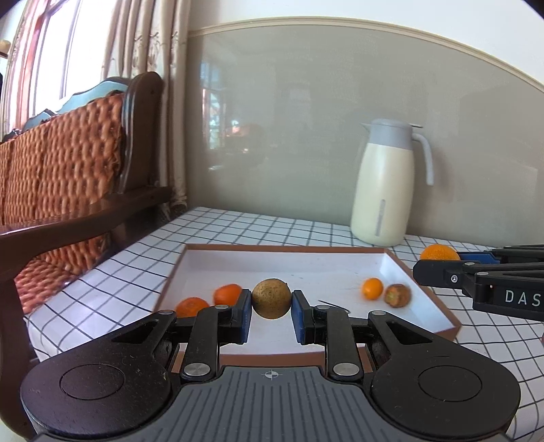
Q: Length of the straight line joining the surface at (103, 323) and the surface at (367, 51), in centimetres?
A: roughly 78.4 centimetres
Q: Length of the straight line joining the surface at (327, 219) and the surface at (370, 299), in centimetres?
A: roughly 36.5 centimetres
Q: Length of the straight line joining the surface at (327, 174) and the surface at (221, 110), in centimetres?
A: roughly 34.6 centimetres
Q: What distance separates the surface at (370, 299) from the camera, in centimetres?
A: roughly 34.0 centimetres
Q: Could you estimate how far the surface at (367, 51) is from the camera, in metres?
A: roughly 0.498 metres
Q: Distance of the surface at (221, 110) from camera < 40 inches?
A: yes
